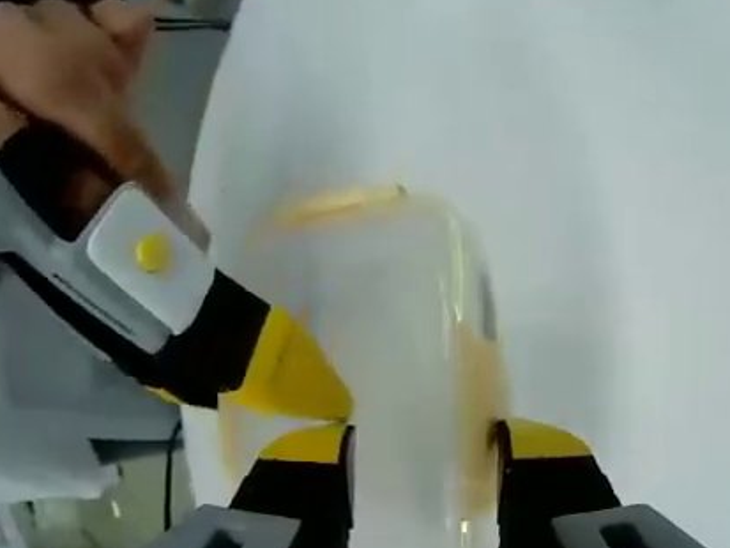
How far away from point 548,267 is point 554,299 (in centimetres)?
1.7

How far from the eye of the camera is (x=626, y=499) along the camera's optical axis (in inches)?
5.36

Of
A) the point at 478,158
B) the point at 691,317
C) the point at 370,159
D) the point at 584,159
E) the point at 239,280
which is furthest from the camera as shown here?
the point at 239,280

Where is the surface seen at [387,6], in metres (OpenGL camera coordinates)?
(0.012, 0.228, -0.261)

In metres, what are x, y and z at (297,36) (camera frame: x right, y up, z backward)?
(-0.071, 0.220, -0.298)

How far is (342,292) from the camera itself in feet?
0.742

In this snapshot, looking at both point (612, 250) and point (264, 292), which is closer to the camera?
point (612, 250)

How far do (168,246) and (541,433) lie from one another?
0.339 feet

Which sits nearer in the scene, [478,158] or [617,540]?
[617,540]

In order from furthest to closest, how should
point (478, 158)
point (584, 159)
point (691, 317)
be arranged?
point (478, 158) → point (584, 159) → point (691, 317)

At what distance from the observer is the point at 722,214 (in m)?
0.136

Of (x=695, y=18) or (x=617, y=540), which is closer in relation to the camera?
(x=617, y=540)

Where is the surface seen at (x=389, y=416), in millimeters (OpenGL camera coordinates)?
(12, -80, -200)

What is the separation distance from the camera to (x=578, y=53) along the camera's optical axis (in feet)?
0.612

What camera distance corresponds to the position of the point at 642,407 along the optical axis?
0.472ft

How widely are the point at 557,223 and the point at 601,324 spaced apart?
0.059 m

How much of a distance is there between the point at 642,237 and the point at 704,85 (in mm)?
128

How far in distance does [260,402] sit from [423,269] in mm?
138

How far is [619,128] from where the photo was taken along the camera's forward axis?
6.69 inches

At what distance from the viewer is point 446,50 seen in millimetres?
228

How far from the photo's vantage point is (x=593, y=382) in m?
0.158

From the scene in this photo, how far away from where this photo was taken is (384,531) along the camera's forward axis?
189 millimetres

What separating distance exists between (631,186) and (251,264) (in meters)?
0.250
